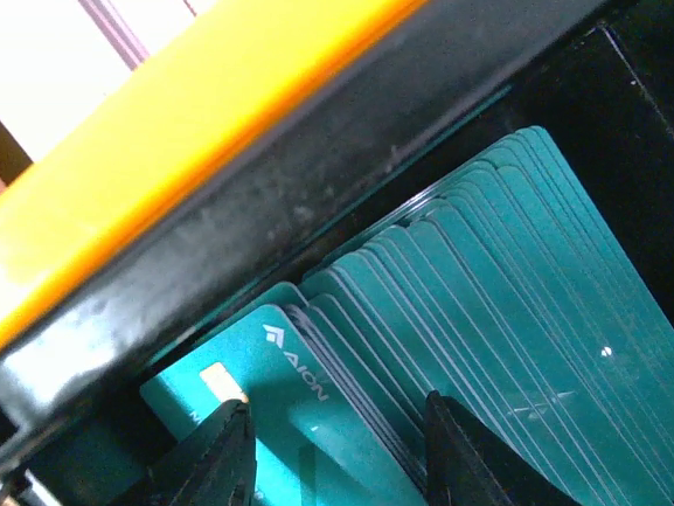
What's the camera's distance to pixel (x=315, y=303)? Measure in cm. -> approx. 9.2 cm
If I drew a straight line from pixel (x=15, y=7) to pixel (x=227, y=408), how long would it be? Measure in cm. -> approx. 9.5 cm
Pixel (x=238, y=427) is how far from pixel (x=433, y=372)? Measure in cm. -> approx. 4.0 cm
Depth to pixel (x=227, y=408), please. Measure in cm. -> approx. 8.5 cm
